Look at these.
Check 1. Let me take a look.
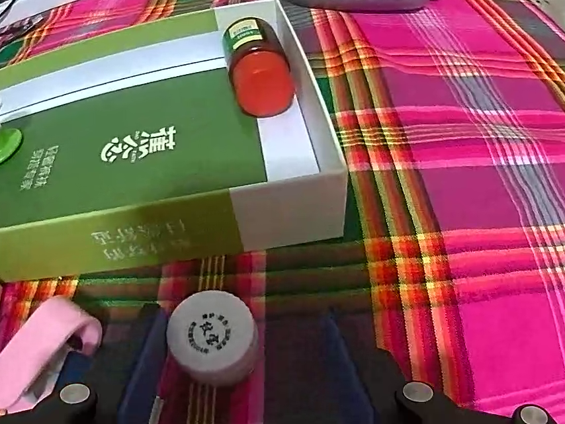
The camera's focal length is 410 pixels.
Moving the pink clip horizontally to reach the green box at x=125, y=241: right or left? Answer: Right
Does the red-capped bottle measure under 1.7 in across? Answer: Yes
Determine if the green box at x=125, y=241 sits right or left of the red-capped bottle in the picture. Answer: Left
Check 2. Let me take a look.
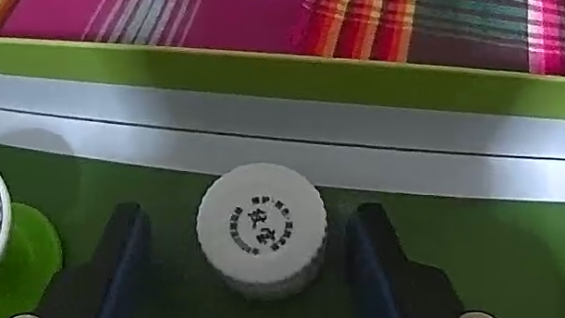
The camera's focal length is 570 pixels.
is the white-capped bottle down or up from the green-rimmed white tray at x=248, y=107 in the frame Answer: Down
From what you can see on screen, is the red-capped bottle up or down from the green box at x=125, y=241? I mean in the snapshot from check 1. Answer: Up
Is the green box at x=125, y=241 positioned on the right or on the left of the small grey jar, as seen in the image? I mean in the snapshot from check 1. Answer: Left
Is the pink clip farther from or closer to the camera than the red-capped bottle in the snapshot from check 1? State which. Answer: Closer
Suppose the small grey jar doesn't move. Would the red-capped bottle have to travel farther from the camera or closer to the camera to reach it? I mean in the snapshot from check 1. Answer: Closer
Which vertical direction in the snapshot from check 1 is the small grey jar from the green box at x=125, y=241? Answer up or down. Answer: Down
